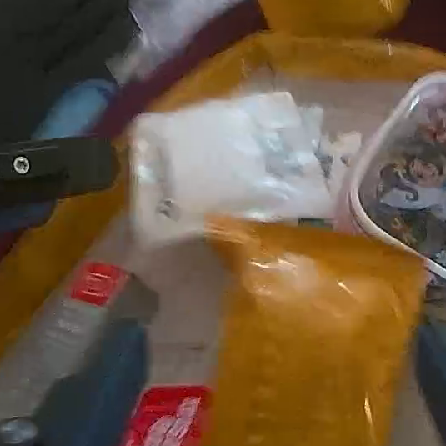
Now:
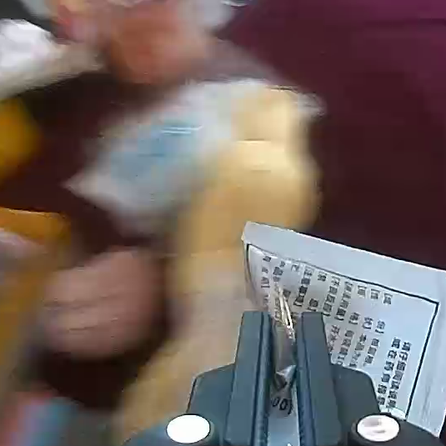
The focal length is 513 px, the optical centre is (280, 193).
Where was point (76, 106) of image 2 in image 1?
out of view
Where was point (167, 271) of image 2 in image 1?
out of view
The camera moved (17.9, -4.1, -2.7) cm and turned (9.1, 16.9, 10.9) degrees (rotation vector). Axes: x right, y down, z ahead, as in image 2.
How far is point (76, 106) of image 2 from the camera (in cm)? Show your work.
Match in image 1: out of view, so can't triangulate
Depth ≈ 43.0 cm
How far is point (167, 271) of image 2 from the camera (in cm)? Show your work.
Match in image 1: out of view, so can't triangulate
Depth ≈ 23.6 cm
